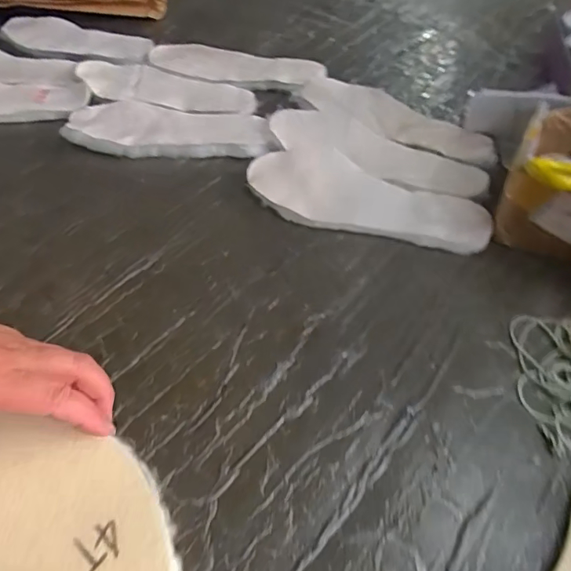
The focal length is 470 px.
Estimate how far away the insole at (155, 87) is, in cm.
63.8
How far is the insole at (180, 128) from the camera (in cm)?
58.0
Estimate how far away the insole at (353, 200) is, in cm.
49.9
